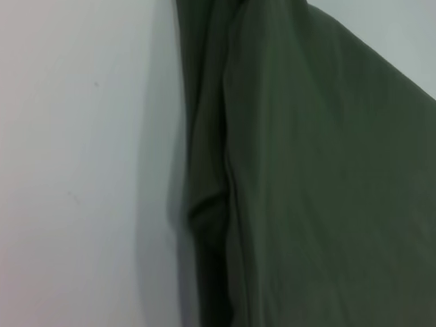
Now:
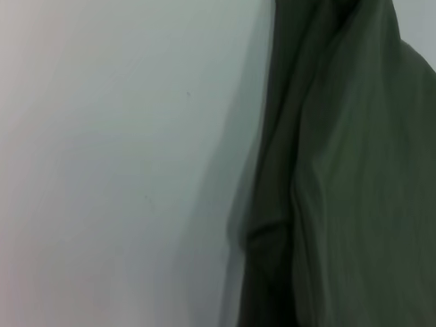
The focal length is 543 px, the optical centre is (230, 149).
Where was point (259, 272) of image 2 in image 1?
[209, 248]
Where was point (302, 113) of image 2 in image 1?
[221, 86]
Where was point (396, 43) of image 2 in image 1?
[302, 5]
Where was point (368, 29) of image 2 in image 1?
out of view
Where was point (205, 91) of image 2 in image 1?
[115, 80]
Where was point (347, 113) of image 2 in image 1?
[268, 77]
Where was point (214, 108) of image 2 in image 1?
[128, 95]
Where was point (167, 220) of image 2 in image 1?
[97, 213]
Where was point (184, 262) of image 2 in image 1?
[125, 252]
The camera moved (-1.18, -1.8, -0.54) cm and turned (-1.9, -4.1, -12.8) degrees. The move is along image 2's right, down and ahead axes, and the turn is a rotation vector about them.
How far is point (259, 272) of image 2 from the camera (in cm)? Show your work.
Same point in image 1: (209, 248)
Lens distortion: small
Without the rotation = (209, 248) rotated by (1.9, 4.1, 12.8) degrees = (228, 227)
Parallax in y = 227 - 272 = -45 px
Pixels from centre = 227 - 149 = 78 px
Depth = (focal length * move down - pixels from centre * move ahead) / parallax = (543 * (-1.8) - 78 * (-0.54)) / (-45) = (-977.4 - (-42.12)) / (-45) = -935.28 / (-45) = 20.8 cm
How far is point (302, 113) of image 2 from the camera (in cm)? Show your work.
Same point in image 1: (221, 86)
Lens distortion: small
Without the rotation = (221, 86) rotated by (1.9, 4.1, 12.8) degrees = (276, 72)
Parallax in y = 72 - 113 = -41 px
Pixels from centre = 72 - 149 = -77 px
Depth = (focal length * move down - pixels from centre * move ahead) / parallax = (543 * (-1.8) - (-77) * (-0.54)) / (-41) = (-977.4 - 41.58) / (-41) = -1018.98 / (-41) = 24.9 cm
